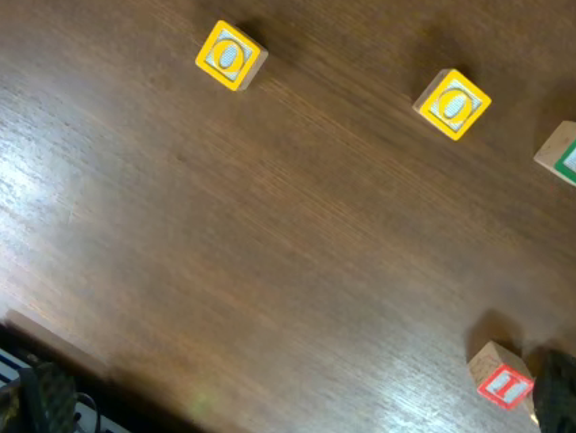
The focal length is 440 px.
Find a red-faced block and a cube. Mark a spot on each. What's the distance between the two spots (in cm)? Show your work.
Red-faced block: at (499, 371), depth: about 30.9 cm
Cube: at (231, 57), depth: about 26.3 cm
Offset across the image: about 27.3 cm
Depth offset = 30.9 - 26.3 = 4.6 cm
Straight-line distance = sqrt(offset across the image^2 + depth offset^2) = sqrt(27.3^2 + 4.6^2) = 27.7 cm
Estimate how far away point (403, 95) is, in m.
0.29
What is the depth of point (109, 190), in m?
0.34
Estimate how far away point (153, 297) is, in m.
0.36
